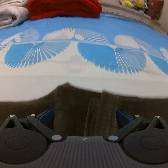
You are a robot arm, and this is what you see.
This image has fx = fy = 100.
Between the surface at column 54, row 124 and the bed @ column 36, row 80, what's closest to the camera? The surface at column 54, row 124 is closer to the camera.
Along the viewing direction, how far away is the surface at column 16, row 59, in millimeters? Somewhere near 261 mm.
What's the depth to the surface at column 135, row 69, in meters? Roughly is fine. 0.27 m or so.
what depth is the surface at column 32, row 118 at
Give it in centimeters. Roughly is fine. About 9 cm from the camera.
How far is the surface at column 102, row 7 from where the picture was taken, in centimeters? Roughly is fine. 90 cm from the camera.
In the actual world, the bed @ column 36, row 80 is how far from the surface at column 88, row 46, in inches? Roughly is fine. Around 8 in.
